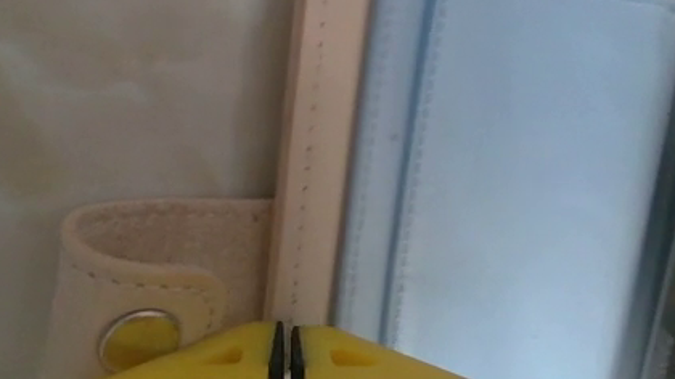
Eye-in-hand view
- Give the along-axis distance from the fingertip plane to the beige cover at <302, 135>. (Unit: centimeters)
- 1.5 cm
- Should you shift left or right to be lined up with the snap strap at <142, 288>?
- left
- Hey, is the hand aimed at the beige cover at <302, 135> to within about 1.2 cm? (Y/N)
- N
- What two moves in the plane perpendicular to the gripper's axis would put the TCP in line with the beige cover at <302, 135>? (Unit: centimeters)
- right 0.2 cm / up 2.9 cm
